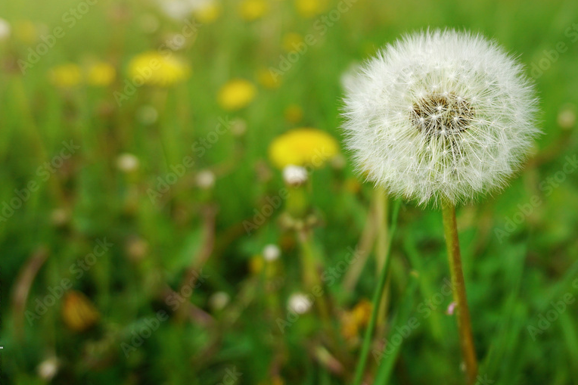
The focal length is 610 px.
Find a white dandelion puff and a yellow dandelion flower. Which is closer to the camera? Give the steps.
White dandelion puff: at (440, 117), depth ≈ 17.3 cm
Yellow dandelion flower: at (302, 148), depth ≈ 29.8 cm
Compare the depths: 17.3 < 29.8
Closer: white dandelion puff
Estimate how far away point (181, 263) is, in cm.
28.8
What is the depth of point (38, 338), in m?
0.26
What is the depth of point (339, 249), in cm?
29.8
